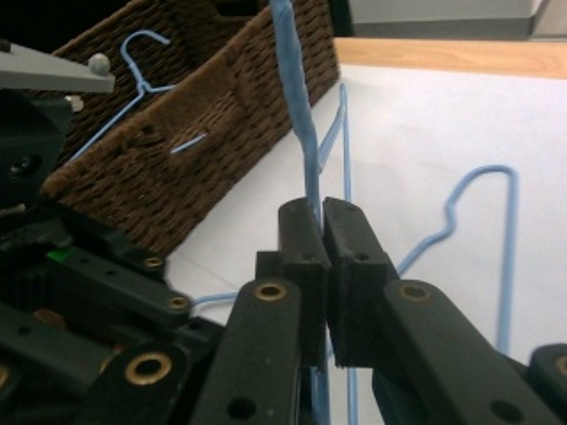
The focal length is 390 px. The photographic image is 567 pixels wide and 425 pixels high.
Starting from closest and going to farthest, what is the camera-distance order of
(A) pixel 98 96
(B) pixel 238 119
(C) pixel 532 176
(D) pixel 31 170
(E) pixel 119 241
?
1. (D) pixel 31 170
2. (E) pixel 119 241
3. (C) pixel 532 176
4. (B) pixel 238 119
5. (A) pixel 98 96

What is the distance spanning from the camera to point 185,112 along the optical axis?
292 mm

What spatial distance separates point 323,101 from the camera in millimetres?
416

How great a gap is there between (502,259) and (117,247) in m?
0.221

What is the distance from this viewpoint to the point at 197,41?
53.7 cm

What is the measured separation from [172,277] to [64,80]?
0.228 m

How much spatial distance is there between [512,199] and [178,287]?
0.829ft

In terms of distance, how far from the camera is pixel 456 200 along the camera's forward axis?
0.278 m

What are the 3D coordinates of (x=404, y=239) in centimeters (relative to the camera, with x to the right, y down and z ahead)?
(8.5, 1.9, 27.0)

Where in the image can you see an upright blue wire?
[302, 133]

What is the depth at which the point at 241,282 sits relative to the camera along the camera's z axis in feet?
0.940

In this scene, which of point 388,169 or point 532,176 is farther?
point 388,169

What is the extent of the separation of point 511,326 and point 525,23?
5.448 ft

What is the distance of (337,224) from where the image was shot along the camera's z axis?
8.7cm

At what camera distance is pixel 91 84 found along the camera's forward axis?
11.1 cm

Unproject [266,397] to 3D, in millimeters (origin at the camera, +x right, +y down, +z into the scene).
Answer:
(-2, 23, 47)

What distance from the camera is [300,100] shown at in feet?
0.353

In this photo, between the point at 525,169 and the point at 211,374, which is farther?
the point at 525,169
